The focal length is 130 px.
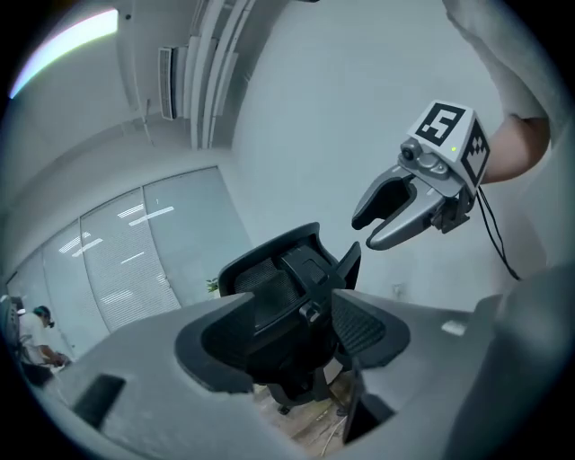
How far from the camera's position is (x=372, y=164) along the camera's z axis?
62.6 centimetres

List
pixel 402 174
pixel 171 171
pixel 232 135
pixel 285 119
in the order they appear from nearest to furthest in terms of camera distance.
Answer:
pixel 402 174
pixel 285 119
pixel 171 171
pixel 232 135

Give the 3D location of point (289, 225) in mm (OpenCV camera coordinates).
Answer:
(-6, -29, 1389)

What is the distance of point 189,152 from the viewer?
1.546 metres

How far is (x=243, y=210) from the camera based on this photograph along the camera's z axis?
1.804 metres

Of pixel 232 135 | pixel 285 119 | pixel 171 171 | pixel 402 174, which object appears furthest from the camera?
pixel 232 135

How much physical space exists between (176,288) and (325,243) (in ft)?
5.448

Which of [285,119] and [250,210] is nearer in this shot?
[285,119]

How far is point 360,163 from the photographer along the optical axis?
66.9 centimetres

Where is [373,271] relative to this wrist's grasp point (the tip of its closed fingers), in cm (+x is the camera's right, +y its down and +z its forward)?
(57.6, 25.1, 74.0)

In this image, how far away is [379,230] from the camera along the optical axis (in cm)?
14.5

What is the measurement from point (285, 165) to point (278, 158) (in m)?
0.110

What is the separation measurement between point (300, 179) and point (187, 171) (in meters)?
1.582

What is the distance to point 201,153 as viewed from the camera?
164.5 centimetres

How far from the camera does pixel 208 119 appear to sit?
129.3cm

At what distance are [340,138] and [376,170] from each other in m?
0.291

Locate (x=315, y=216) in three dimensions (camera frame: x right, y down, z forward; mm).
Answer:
(203, -101, 1070)

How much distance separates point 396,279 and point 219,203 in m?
2.003

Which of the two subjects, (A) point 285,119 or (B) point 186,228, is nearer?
(A) point 285,119

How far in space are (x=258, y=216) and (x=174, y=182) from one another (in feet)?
4.001

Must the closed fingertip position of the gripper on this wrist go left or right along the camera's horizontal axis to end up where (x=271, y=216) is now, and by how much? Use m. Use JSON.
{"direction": "left", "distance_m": 0.227}

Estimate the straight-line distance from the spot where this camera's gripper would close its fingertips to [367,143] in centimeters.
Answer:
81.1

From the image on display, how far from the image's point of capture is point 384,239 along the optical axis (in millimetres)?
136

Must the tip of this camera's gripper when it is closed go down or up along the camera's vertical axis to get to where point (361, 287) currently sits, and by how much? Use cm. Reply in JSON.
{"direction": "down", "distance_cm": 42.0}

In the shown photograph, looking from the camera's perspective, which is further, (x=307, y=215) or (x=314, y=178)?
(x=307, y=215)

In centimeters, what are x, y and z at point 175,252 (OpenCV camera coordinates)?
(-131.5, 27.8, 127.8)

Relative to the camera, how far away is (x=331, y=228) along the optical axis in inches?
38.81
